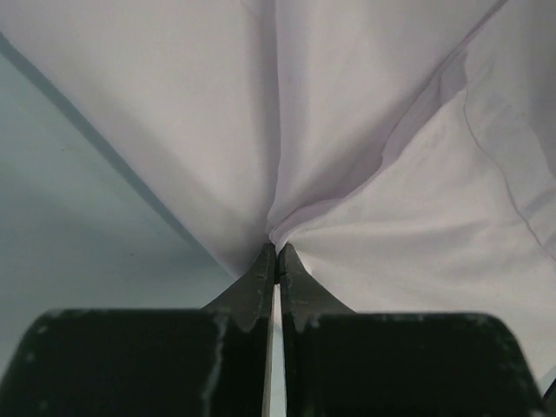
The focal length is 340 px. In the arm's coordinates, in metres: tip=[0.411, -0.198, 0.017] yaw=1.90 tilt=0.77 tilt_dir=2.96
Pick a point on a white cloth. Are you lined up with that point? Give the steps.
White cloth: at (390, 174)
Going straight down, the gripper lands at: (276, 251)
Offset right in the image ≈ 0.054 m
Offset up in the image ≈ 0.031 m
Image right, in the arm's axes = (cos(yaw), sin(yaw)) = (cos(1.90), sin(1.90)) = (-0.323, 0.946)
Image up, in the arm's axes = (-sin(yaw), cos(yaw)) = (-0.946, -0.323)
Move = offset right × image right + offset up × image up = 0.054 × (-0.323, 0.946) + 0.031 × (-0.946, -0.323) = (-0.047, 0.041) m
Target = tip + move = (0.411, -0.198) + (-0.047, 0.041) = (0.364, -0.157) m
Distance to move = √((-0.047)² + 0.041²) = 0.062 m
Lined up (within 0.02 m)? 0.062 ≥ 0.02, so no
